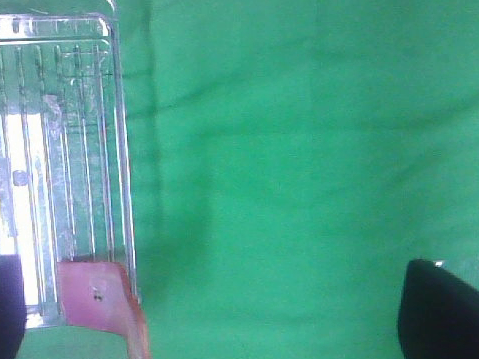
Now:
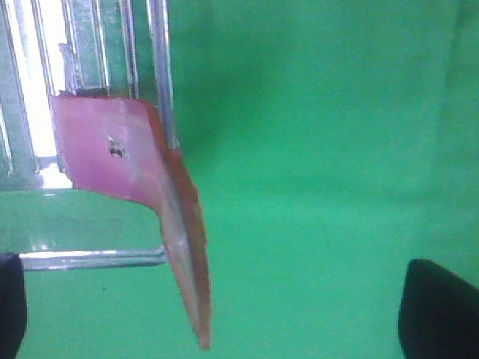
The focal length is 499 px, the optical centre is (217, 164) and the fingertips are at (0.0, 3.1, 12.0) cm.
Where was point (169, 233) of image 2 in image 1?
[133, 351]
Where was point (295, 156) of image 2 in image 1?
[219, 295]
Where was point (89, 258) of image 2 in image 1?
out of view
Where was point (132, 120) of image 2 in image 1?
[109, 275]
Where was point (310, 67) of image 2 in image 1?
[225, 235]
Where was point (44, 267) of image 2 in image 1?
out of view
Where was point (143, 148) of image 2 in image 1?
[116, 294]
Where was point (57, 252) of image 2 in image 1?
out of view
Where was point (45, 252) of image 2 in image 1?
out of view
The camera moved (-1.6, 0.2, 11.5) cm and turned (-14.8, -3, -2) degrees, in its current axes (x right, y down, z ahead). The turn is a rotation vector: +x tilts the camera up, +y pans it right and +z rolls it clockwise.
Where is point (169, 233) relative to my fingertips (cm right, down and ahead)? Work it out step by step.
In image 1: (133, 351)
Lens distortion: small, but there's too little parallax to triangulate reliably
Depth by eye ≈ 14.0 cm
Right of the camera = (x - centre x) * depth / focal length = (169 - 217) * 14.0 / 499 = -1.3 cm
Down from the camera = (y - centre y) * depth / focal length = (233 - 164) * 14.0 / 499 = 1.9 cm
From the fingertips = (right, down, depth) - fingertips = (-1.3, 1.9, 14.0) - (0.0, 3.1, 12.0) = (-1.3, -1.2, 2.0) cm
Would closing now pinch that exact spot? no
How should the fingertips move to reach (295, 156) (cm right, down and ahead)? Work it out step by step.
In image 1: (219, 295)
Lens distortion: small
Corrected for the turn = (219, 295) rotated by (14.8, 3, 2) degrees = (243, 164)
Shift in x = 243 - 295 = -52 px
Pixels from centre = 243 - 217 = 26 px
Depth = (focal length * move right - pixels from centre * move ahead) / shift = (499 * (-1.6) - 26 * 11.5) / (-52) = (-798.4 - 299) / (-52) = -1097.4 / (-52) = 21.1 cm
Right of the camera = (x - centre x) * depth / focal length = (295 - 217) * 21.1 / 499 = 3.3 cm
Down from the camera = (y - centre y) * depth / focal length = (156 - 164) * 21.1 / 499 = -0.3 cm
From the fingertips = (right, down, depth) - fingertips = (3.3, -0.3, 21.1) - (0.0, 3.1, 12.0) = (3.3, -3.4, 9.1) cm
Would closing now pinch that exact spot? no
